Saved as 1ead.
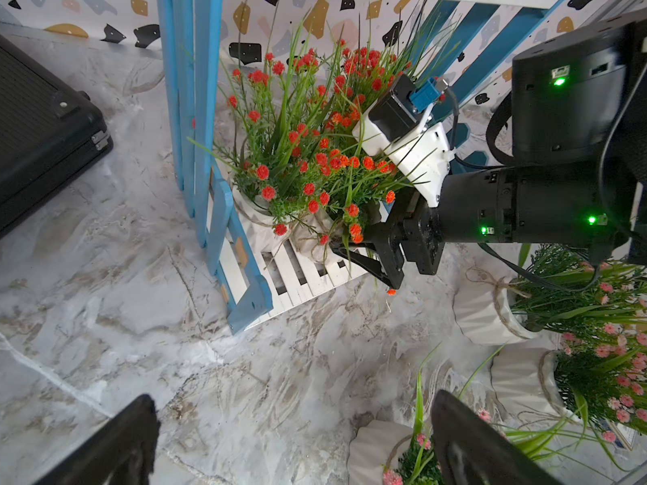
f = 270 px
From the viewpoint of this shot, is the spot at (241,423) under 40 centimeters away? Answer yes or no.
yes
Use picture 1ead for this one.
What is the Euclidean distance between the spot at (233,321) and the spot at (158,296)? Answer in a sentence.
A string stretched from the spot at (233,321) to the spot at (158,296) would measure 9.1 centimeters.
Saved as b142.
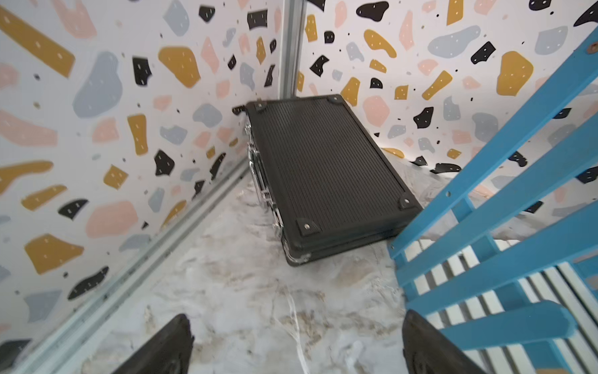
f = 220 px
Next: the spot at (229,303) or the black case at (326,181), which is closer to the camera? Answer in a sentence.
Looking at the spot at (229,303) and the black case at (326,181), the camera sits closer to the spot at (229,303).
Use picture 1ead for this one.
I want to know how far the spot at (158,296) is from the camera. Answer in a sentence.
Seen from the camera, the spot at (158,296) lies at a depth of 28.3 centimeters.
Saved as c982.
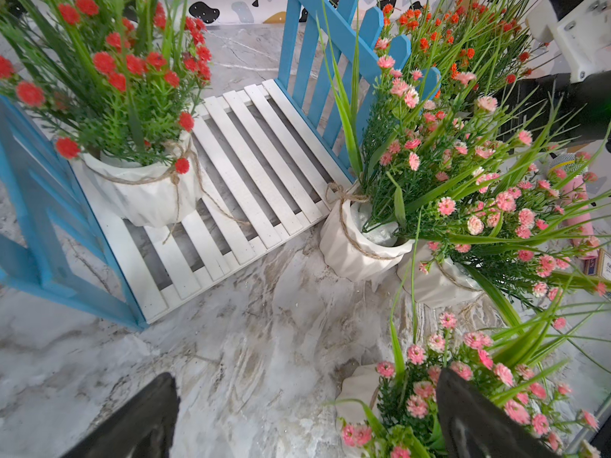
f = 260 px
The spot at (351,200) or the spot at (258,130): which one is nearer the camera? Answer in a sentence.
Of the two, the spot at (351,200) and the spot at (258,130), the one nearest the camera is the spot at (351,200).
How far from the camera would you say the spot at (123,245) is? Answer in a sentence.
The scene depth at the spot at (123,245) is 24.9 centimeters.
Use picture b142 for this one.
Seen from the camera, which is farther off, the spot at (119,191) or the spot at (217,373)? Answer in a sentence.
From the camera's viewpoint, the farther of the spot at (119,191) and the spot at (217,373) is the spot at (119,191).
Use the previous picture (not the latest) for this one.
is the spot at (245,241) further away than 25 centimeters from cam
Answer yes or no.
yes
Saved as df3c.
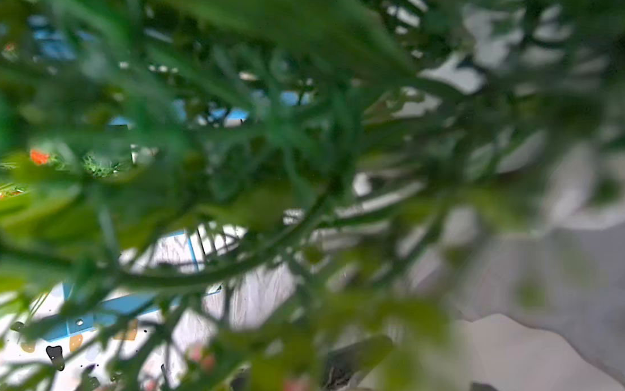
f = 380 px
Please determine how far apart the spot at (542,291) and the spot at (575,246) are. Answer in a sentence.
The estimated distance from the spot at (575,246) to the spot at (542,291) is 2.0 centimeters.
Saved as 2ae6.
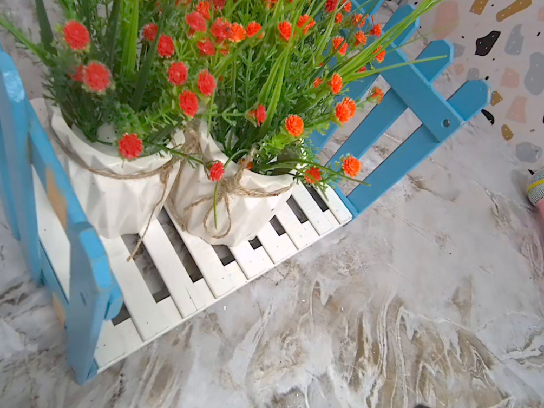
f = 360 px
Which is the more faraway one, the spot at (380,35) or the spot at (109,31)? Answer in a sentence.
Of the spot at (380,35) and the spot at (109,31), the one farther from the camera is the spot at (380,35).
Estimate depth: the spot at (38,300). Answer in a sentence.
The scene depth at the spot at (38,300) is 22.6 centimeters.
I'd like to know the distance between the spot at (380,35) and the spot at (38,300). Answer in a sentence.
The real-world distance between the spot at (380,35) and the spot at (38,300) is approximately 27.4 centimeters.
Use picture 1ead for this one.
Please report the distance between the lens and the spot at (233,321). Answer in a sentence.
The spot at (233,321) lies at roughly 27.8 centimeters from the camera.
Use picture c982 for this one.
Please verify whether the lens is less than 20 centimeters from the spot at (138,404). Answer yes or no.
yes
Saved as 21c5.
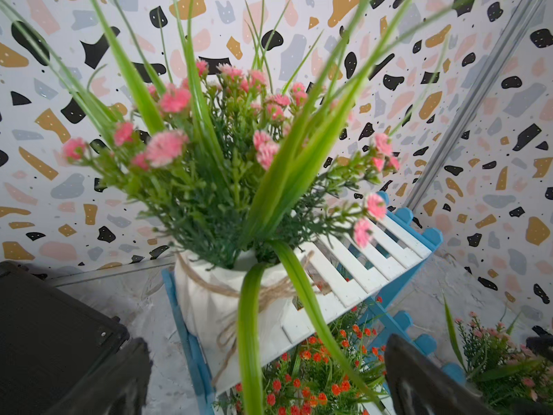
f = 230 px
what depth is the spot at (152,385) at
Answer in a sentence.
Relative to the camera, the spot at (152,385) sits at a depth of 36.1 centimeters.
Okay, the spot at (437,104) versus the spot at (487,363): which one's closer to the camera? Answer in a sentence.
Of the spot at (437,104) and the spot at (487,363), the camera is closer to the spot at (487,363).
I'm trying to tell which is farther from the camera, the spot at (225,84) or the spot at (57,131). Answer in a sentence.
Of the pair the spot at (225,84) and the spot at (57,131), the one farther out is the spot at (57,131).
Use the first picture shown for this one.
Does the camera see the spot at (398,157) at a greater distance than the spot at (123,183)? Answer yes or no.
no
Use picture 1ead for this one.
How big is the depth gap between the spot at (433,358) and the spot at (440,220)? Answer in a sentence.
With the spot at (440,220) set to zero depth, the spot at (433,358) sits at 16.7 centimeters.
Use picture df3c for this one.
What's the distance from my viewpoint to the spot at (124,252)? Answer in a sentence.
The scene depth at the spot at (124,252) is 6.6 centimeters.
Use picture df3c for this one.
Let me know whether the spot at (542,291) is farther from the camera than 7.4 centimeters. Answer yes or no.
yes
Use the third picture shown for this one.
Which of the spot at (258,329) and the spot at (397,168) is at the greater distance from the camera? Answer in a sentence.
Between the spot at (258,329) and the spot at (397,168), the greater distance from the camera belongs to the spot at (258,329).
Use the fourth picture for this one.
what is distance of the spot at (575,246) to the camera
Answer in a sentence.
The z-distance from the camera to the spot at (575,246) is 13.4 centimeters.
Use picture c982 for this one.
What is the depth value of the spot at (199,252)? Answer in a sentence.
The camera's distance to the spot at (199,252) comes out to 26.2 centimeters.
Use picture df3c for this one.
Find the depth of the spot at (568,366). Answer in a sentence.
The range from the camera to the spot at (568,366) is 13.9 centimeters.
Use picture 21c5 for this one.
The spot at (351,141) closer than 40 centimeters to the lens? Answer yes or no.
no
